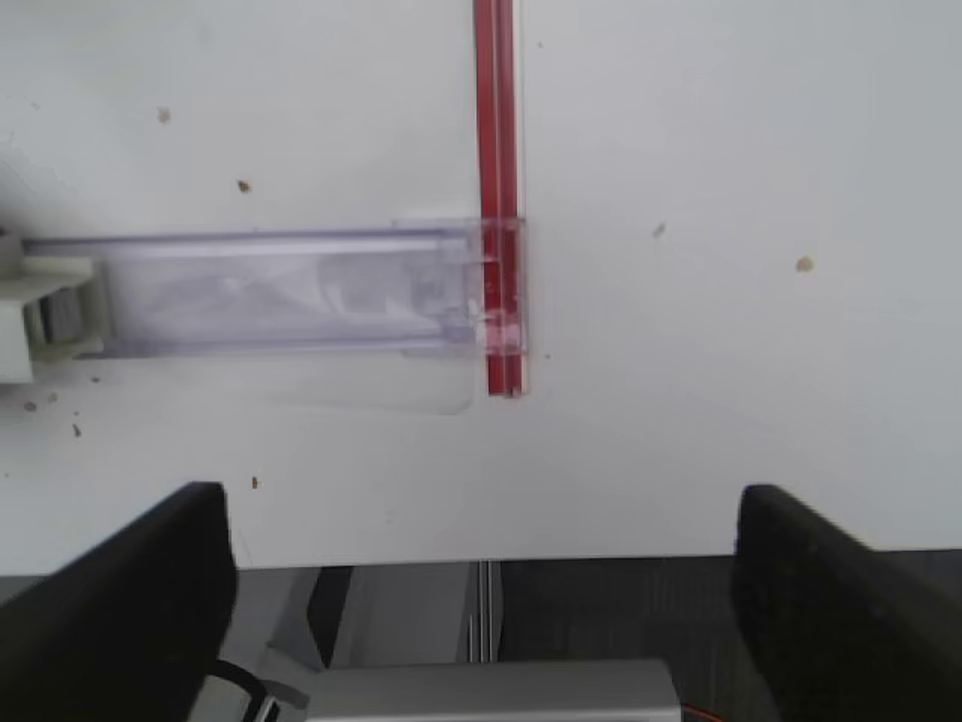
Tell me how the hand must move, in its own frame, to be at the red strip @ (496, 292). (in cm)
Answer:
right by 0.4 centimetres, up by 1.0 centimetres and forward by 10.0 centimetres
